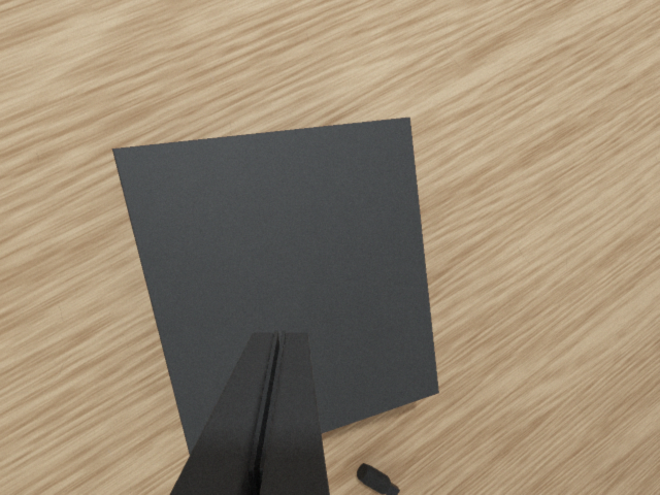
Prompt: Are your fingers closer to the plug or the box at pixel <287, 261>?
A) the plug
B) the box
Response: B

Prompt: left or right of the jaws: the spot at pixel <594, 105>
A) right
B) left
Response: A

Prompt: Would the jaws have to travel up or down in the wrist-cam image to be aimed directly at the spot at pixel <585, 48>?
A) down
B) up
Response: B

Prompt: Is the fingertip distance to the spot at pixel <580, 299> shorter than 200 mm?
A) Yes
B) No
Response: B

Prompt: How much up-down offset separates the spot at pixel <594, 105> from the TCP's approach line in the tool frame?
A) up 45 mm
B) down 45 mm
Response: A

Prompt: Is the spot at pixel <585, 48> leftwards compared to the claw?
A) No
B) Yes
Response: A

